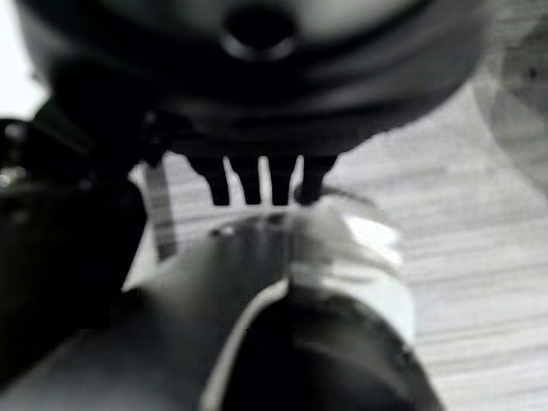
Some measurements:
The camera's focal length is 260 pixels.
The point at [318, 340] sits 5.3 in from the camera.
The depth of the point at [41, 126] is 2.4 in.
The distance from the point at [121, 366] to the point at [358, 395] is 4.0 in.
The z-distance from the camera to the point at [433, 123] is 23.0 in.
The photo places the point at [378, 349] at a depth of 4.3 in.
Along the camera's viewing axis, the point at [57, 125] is 2.5 in out.
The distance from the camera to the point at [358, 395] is 4.6 in.
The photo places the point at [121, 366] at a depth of 2.5 in.
